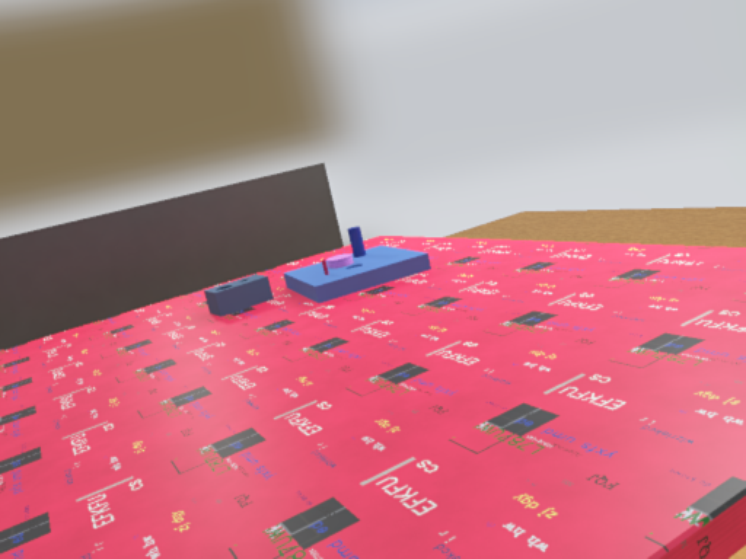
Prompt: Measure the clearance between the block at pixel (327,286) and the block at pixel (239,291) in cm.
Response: 3.8

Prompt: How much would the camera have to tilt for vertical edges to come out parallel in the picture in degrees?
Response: 12

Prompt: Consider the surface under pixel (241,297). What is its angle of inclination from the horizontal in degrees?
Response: 90

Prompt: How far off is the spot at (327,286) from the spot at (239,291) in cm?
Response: 15.8

